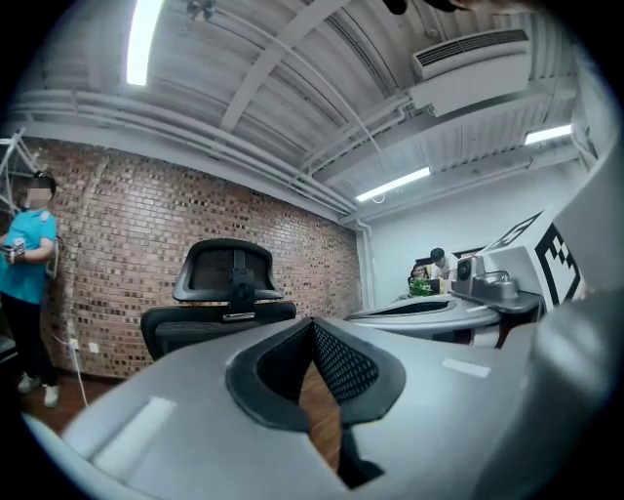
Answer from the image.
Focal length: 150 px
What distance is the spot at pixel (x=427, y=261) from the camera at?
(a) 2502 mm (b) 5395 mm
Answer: a
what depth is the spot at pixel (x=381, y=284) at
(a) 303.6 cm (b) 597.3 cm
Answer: a
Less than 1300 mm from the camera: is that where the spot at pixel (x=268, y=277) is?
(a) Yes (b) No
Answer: a
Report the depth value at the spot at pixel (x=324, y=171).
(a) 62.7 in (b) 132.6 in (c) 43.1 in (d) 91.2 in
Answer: d
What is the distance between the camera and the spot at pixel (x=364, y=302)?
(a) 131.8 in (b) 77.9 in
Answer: a
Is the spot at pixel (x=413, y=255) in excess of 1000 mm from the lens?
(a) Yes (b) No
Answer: a
